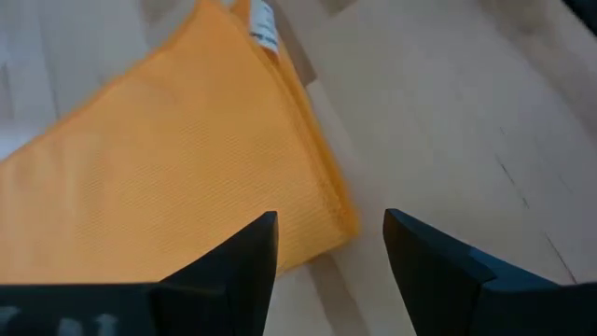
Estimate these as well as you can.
Which object, the spot at (20,319) or the spot at (437,315), has more distance to the camera?
The spot at (437,315).
what depth is the spot at (275,316) at
14.1 cm.
How far is it from the spot at (269,88) over to the spot at (20,319)?
13.8 cm.
What depth would a depth sensor at the camera report for the spot at (516,119)?
12.1 cm.
I need to know which of the spot at (322,207) and the spot at (39,243) is farther from the camera.
The spot at (39,243).
Camera distance of the spot at (269,88)?
15.9 cm.
